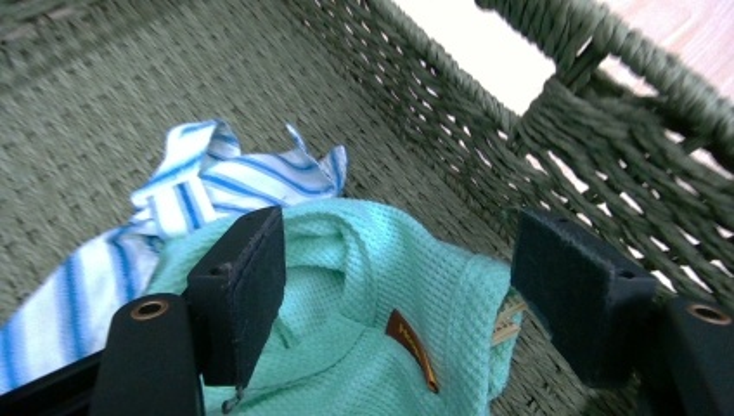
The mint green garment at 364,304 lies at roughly 0.158 metres from the camera.
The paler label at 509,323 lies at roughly 0.135 metres from the camera.
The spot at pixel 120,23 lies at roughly 0.223 metres from the camera.
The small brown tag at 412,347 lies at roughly 0.143 metres from the camera.
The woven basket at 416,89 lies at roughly 0.166 metres from the camera.
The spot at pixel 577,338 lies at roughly 0.075 metres from the camera.
